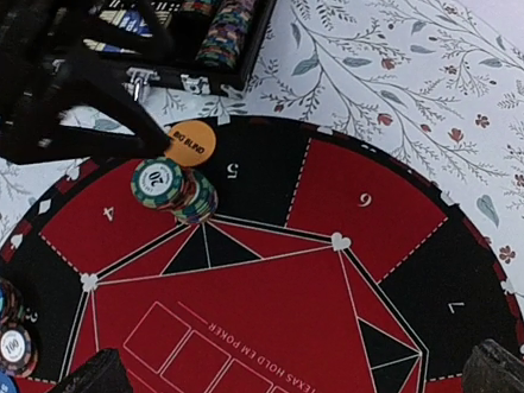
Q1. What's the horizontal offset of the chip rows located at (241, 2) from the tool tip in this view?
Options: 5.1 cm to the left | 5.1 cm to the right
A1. 5.1 cm to the left

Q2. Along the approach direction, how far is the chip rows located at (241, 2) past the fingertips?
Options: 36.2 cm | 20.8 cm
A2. 36.2 cm

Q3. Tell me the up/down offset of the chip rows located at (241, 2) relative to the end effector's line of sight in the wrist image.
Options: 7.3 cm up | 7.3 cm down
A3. 7.3 cm up

